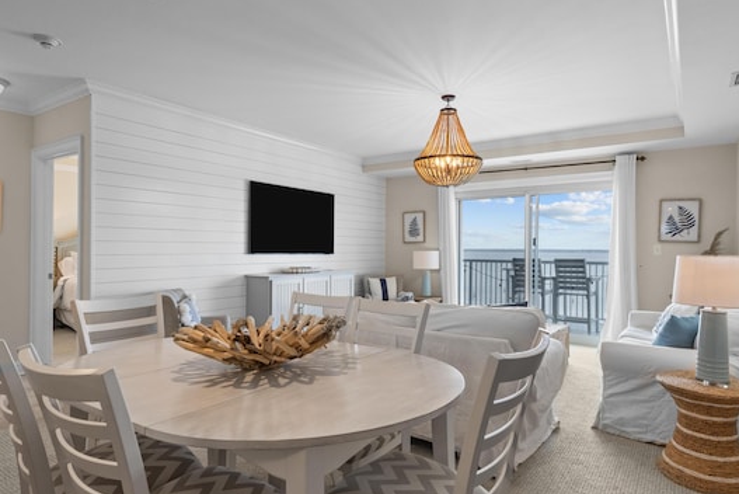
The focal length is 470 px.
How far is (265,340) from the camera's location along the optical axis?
154 centimetres

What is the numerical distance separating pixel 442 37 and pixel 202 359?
233cm

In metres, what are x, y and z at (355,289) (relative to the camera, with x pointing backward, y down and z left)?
(-6.54, 0.60, 0.19)

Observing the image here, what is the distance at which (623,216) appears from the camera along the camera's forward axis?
204 inches

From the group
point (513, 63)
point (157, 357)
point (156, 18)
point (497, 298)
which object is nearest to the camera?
point (157, 357)

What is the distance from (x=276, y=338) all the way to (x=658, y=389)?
2.46m

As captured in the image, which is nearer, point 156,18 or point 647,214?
point 156,18

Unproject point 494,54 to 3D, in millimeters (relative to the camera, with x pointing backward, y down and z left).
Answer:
(-3114, -1294, -839)

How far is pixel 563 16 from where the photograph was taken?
2.60 m

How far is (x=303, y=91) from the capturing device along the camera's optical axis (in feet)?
12.9

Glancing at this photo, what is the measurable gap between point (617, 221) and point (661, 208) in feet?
1.48

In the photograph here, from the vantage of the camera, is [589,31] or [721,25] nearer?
[721,25]

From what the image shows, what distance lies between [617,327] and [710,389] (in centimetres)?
302

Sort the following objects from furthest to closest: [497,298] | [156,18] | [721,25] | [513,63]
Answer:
1. [497,298]
2. [513,63]
3. [156,18]
4. [721,25]

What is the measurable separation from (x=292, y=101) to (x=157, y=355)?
9.58 ft

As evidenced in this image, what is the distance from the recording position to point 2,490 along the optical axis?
2.29m

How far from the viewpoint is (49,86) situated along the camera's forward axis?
3856 mm

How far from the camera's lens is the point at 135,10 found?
262 cm

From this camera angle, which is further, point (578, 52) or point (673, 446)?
point (578, 52)

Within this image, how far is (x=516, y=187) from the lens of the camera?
6.30 m

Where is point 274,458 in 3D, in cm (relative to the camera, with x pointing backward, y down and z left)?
(-107, 48, 22)

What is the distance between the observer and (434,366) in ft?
5.37

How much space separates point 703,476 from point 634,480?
1.01 ft
